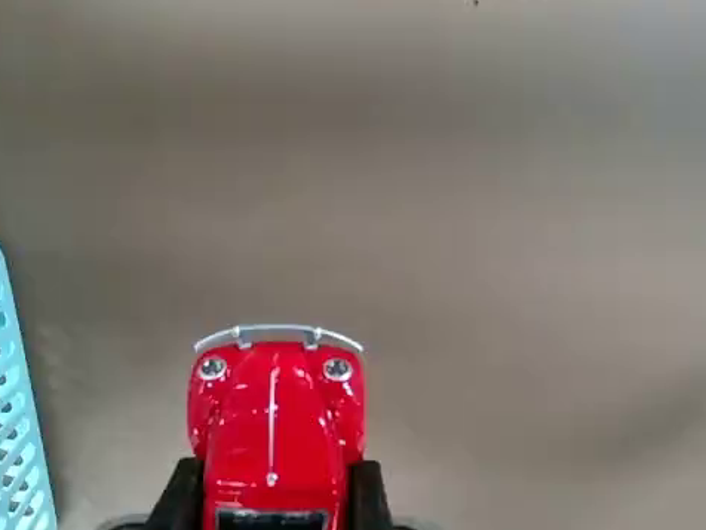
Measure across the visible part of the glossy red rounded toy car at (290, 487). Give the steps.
True size ~ 3.2 cm
Endpoints: (205, 487), (347, 487)
Size in pixels = 347 - 205 = 142 px
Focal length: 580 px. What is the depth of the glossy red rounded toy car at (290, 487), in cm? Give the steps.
Distance = focal length * true size / size in pixels = 580 * 3.2 / 142 = 13.1 cm
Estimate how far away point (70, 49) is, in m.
0.365
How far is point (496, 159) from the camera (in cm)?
39.2
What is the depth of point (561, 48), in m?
0.376
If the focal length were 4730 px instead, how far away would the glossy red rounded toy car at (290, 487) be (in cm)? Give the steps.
Distance = focal length * true size / size in pixels = 4730 * 3.2 / 142 = 106.6 cm
